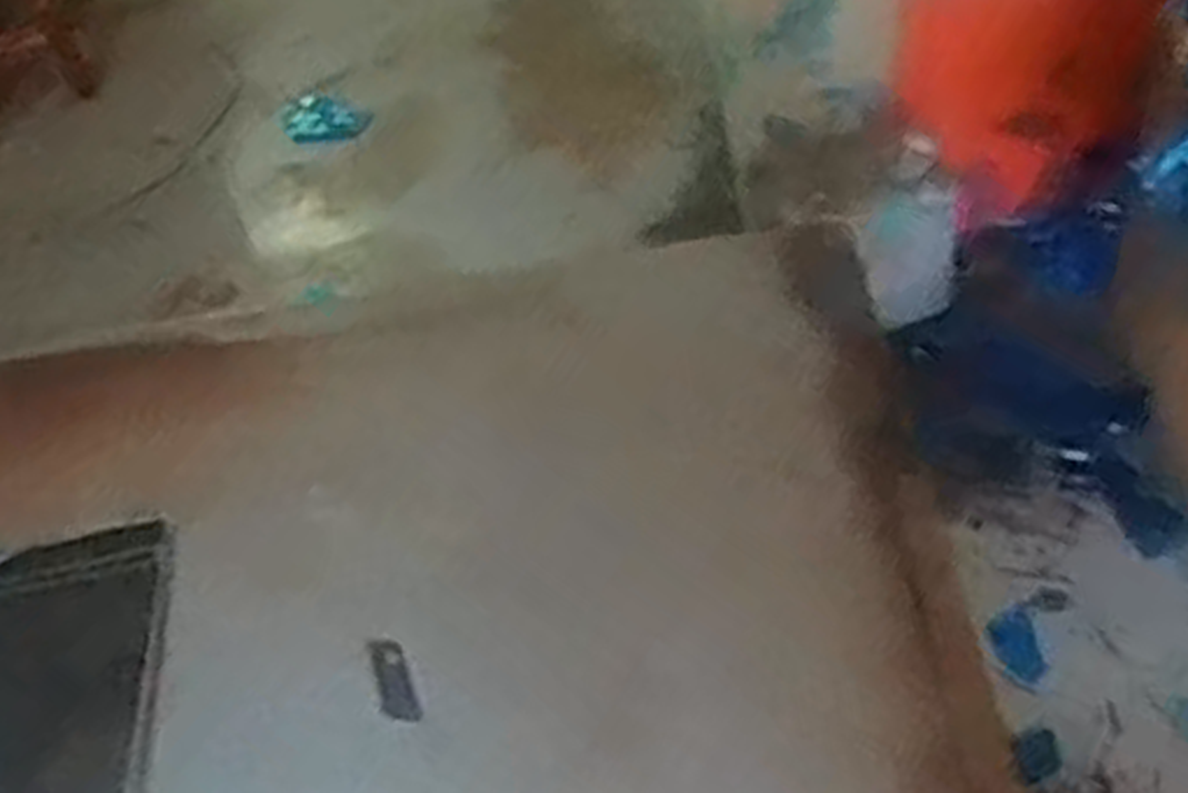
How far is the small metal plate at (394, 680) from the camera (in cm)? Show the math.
Opposite edges: (384, 638), (405, 722)
True span ≈ 4.1 cm
Span in pixels = √((405 - 384)² + (722 - 638)²) = 87 px
Focal length ≈ 1360 px
Depth = focal length × true span / span in pixels = 1360 × 4.1 / 87 = 64.1 cm
